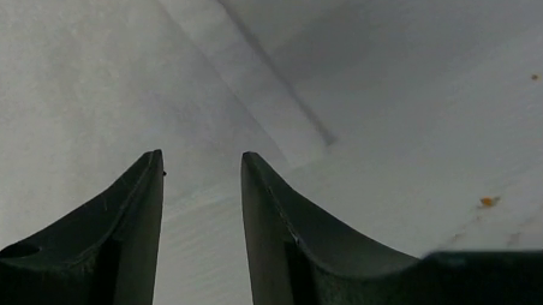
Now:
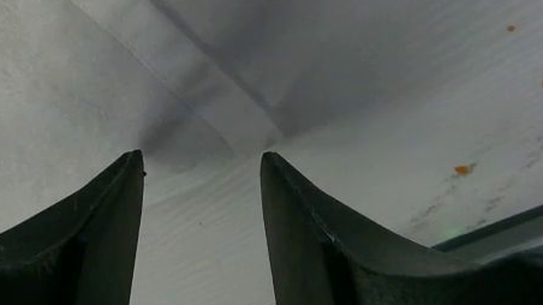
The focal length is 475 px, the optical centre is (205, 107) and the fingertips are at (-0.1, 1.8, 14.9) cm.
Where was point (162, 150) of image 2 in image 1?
[226, 154]
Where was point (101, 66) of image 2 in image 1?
[186, 75]
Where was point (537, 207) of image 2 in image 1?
out of view
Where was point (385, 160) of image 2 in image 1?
[417, 184]
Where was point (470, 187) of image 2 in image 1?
[493, 220]
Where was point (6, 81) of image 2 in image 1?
[105, 79]
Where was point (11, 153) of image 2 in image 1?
[95, 143]
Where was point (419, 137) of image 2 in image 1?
[450, 167]
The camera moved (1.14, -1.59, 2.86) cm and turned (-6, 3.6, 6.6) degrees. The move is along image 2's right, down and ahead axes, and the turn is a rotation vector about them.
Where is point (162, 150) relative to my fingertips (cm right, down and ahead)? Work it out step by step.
Same point in image 1: (226, 154)
Lens distortion: small
Corrected for the turn = (226, 154) rotated by (6, -3.6, -6.6) degrees = (199, 103)
Shift in y = 103 − 150 = -47 px
Pixels from centre = 103 − 107 = -4 px
Depth = (focal length × move down − pixels from centre × move ahead) ÷ shift = (475 × (-1.59) − (-4) × 2.86) ÷ (-47) = (-755.25 − (-11.44)) ÷ (-47) = -743.81 ÷ (-47) = 15.8 cm
Right of the camera = (x − centre x) × depth ÷ focal length = (162 − 205) × 15.8 ÷ 475 = -1.4 cm
Down from the camera = (y − centre y) × depth ÷ focal length = (150 − 107) × 15.8 ÷ 475 = 1.4 cm
From the fingertips = (right, down, depth) − fingertips = (-1.4, 1.4, 15.8) − (-0.1, 1.8, 14.9) = (-1.3, -0.4, 0.9) cm
If I closed now, would that point be between the fingertips? maybe
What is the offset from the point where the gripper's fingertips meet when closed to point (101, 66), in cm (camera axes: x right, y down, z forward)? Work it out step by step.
Same point in image 1: (186, 75)
Lens distortion: small
Corrected for the turn = (186, 75) rotated by (6, -3.6, -6.6) degrees = (149, 29)
Shift in x = 149 − 101 = 48 px
Pixels from centre = 149 − 205 = -56 px
Depth = (focal length × move right − pixels from centre × move ahead) ÷ shift = (475 × 1.14 − (-56) × 2.86) ÷ 48 = (541.5 − (-160.16)) ÷ 48 = 701.66 ÷ 48 = 14.6 cm
Right of the camera = (x − centre x) × depth ÷ focal length = (101 − 205) × 14.6 ÷ 475 = -3.2 cm
Down from the camera = (y − centre y) × depth ÷ focal length = (66 − 107) × 14.6 ÷ 475 = -1.3 cm
From the fingertips = (right, down, depth) − fingertips = (-3.2, -1.3, 14.6) − (-0.1, 1.8, 14.9) = (-3.1, -3.1, -0.3) cm
If I closed now, would that point be between the fingertips? no
